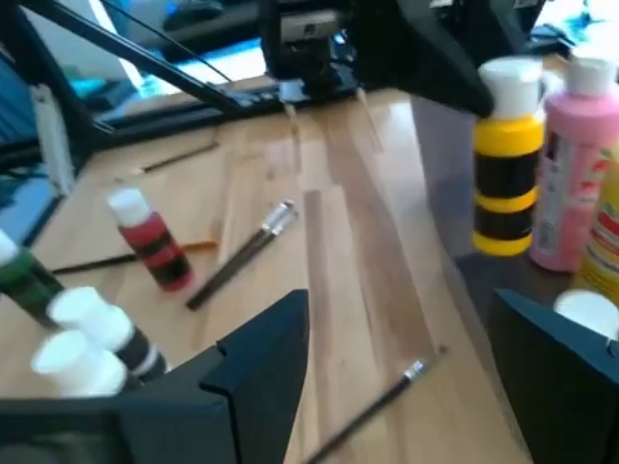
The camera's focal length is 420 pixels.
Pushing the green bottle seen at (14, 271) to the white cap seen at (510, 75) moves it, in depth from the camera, closer
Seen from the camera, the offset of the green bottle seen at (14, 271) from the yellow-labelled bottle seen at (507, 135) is 34.0 cm left, 7.5 cm down and 13.5 cm forward.
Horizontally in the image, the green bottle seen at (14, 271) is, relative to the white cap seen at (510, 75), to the left.
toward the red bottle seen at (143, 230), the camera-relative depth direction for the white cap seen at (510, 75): farther
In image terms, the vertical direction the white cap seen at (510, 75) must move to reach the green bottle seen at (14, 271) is down.
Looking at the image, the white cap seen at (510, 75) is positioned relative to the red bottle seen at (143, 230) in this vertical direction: up.
